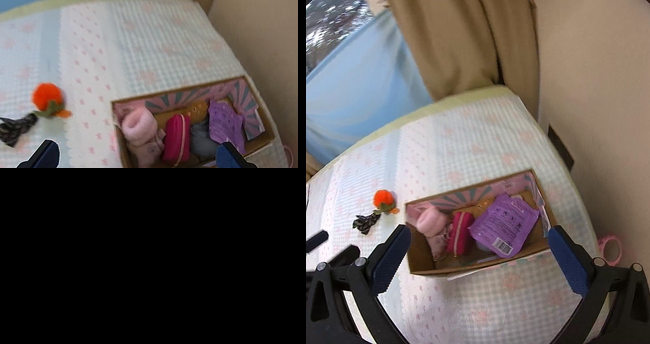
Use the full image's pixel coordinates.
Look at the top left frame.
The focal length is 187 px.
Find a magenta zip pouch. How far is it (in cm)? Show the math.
Location: (178, 140)
Endpoints: (174, 165), (181, 114)
Apparent span = √((181 − 174)² + (165 − 114)²) = 51 px
True span ≈ 9.9 cm
Distance from the camera = focal length × true span / apparent span = 187 × 9.9 / 51 = 36.3 cm
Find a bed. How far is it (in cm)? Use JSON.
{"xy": [84, 49], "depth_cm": 50.8}
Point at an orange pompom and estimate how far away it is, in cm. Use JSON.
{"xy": [47, 95], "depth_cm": 37.7}
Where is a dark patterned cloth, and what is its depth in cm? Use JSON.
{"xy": [12, 130], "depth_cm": 35.3}
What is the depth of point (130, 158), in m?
0.343
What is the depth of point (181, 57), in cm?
51.9
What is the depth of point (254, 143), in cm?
33.7
